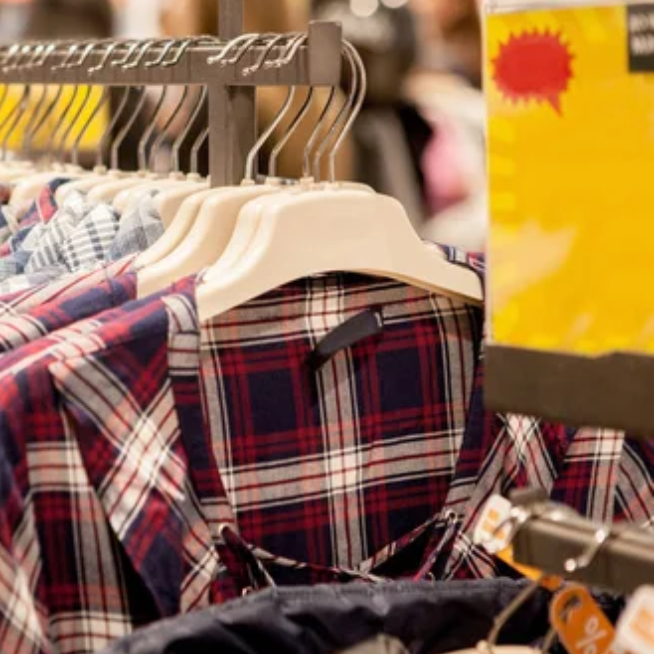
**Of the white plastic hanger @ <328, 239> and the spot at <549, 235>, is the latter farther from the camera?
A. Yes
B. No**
B. No

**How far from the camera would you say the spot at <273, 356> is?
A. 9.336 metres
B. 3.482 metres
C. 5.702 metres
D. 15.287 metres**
B. 3.482 metres

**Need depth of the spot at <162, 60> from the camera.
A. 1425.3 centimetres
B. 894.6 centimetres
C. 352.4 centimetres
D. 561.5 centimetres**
C. 352.4 centimetres

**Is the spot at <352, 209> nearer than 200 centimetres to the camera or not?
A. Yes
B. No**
B. No

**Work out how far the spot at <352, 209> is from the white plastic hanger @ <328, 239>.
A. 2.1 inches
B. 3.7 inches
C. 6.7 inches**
A. 2.1 inches

